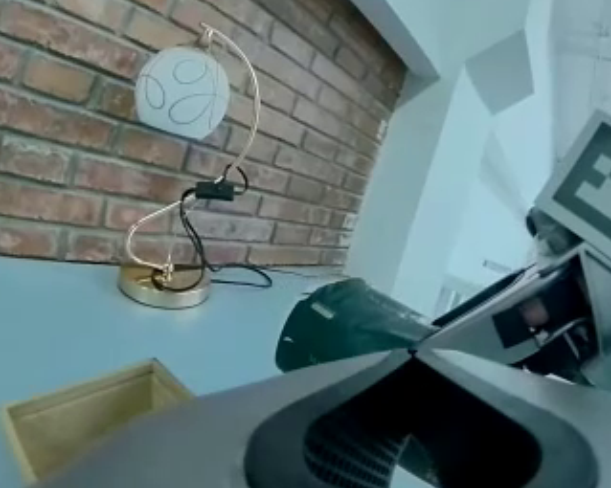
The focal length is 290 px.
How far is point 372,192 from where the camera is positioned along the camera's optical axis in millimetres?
894

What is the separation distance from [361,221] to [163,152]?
0.598m

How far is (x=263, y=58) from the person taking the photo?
0.551 meters

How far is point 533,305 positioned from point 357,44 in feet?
2.600

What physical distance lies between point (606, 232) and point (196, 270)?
0.580m

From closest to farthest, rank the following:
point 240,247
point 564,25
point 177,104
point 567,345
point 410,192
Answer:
point 567,345 → point 177,104 → point 240,247 → point 410,192 → point 564,25

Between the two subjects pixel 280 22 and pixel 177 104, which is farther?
pixel 280 22

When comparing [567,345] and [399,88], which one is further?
[399,88]

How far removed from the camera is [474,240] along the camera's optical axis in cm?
193.4

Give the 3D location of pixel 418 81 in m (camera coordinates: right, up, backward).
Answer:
(0.331, 0.525, -0.783)

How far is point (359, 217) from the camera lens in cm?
92.6

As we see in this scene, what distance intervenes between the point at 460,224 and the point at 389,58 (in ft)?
2.232

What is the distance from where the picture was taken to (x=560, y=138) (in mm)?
3374

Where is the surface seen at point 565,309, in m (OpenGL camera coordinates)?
(0.128, -0.038, -0.106)

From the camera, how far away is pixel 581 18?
1.238 m

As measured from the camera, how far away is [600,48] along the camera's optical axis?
54.03 inches

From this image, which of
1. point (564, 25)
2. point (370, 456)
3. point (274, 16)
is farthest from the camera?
point (564, 25)

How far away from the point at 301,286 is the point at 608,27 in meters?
3.156

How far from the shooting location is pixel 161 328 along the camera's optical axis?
406 millimetres

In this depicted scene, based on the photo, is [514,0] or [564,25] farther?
[564,25]

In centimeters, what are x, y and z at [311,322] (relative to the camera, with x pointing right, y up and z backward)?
(0.3, -5.4, -20.3)

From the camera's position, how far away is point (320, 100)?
0.680 meters

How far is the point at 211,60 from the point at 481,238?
7.732ft
